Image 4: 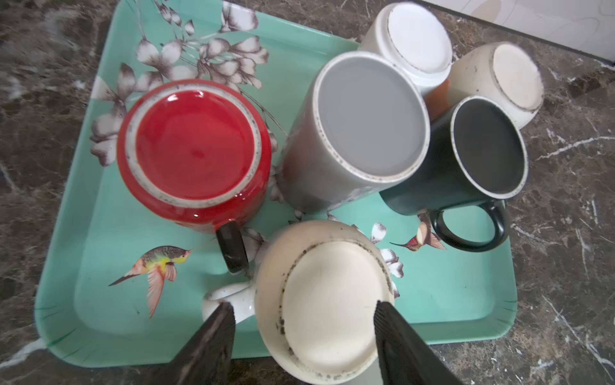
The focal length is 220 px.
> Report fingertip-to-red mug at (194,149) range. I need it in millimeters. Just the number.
99
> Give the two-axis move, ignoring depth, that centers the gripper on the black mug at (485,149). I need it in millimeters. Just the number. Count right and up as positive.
[143, 41]
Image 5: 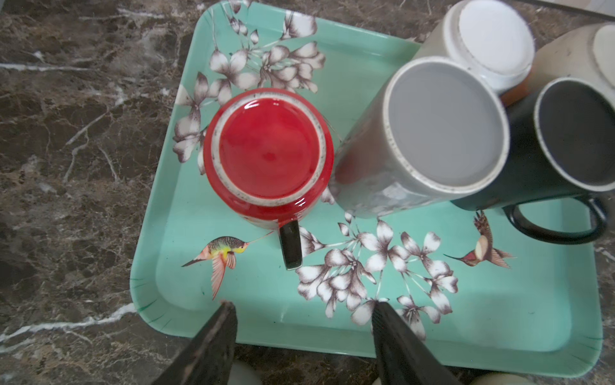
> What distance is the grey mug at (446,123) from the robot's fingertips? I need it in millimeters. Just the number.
119
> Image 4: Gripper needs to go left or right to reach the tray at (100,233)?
left
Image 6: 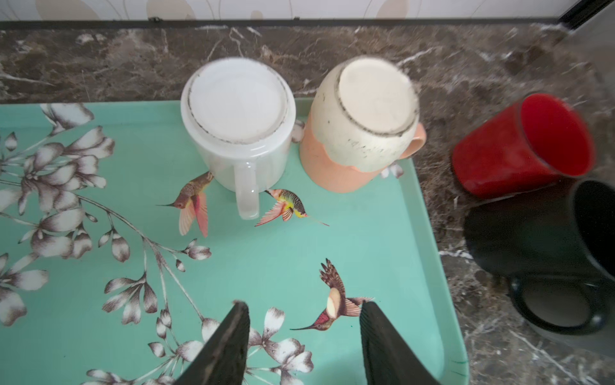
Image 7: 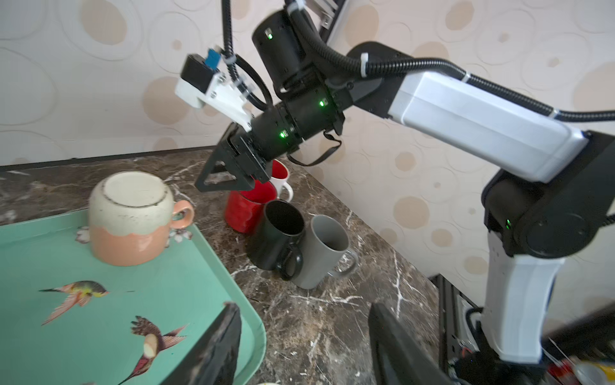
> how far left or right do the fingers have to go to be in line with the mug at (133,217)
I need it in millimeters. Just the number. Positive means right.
-200
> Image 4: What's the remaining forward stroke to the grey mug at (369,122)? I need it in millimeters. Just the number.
62
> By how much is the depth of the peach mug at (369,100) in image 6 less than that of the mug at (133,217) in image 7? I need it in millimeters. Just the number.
96
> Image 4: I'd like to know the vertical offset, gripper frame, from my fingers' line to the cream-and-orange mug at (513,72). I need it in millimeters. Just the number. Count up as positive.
91
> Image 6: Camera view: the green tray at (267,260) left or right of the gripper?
left
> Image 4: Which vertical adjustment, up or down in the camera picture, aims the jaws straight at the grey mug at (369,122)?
up
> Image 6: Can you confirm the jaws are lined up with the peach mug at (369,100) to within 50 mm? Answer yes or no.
no
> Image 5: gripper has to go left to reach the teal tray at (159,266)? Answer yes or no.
yes
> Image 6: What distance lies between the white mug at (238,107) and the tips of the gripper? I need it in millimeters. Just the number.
131
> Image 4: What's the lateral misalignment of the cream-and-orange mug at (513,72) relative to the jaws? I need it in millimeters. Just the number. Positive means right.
194
